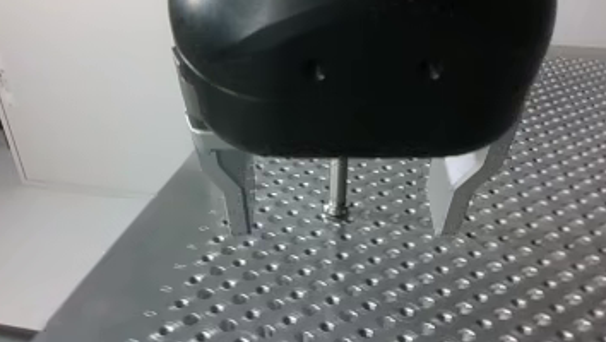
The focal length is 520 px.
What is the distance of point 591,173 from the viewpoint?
0.414 meters

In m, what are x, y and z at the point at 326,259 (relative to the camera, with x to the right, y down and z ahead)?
(0.014, 0.054, 0.316)

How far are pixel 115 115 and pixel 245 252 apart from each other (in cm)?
128.7

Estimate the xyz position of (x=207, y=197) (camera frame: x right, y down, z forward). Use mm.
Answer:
(-69, 19, 378)

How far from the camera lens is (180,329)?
264 millimetres

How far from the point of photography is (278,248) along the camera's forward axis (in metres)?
0.328

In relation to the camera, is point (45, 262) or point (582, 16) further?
point (45, 262)

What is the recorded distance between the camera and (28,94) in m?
1.521

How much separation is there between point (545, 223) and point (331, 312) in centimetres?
17.2

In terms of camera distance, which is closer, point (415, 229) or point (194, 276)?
point (194, 276)

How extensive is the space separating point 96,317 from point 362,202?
190 mm

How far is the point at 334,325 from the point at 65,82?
1418mm

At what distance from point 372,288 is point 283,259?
58 mm

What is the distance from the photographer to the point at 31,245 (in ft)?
4.628

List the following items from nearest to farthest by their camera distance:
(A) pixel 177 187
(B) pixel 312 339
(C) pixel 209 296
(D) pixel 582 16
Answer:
(B) pixel 312 339
(C) pixel 209 296
(A) pixel 177 187
(D) pixel 582 16

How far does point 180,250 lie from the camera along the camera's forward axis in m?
0.322

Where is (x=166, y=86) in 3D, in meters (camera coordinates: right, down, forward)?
(-0.364, -0.226, 1.411)

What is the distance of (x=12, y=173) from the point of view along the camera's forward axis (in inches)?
68.81

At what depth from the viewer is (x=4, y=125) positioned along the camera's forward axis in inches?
62.77

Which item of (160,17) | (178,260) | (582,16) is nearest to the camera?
(178,260)

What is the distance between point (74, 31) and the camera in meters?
1.385

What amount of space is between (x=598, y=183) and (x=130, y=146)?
1.348 metres

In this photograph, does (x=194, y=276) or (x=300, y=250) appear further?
(x=300, y=250)
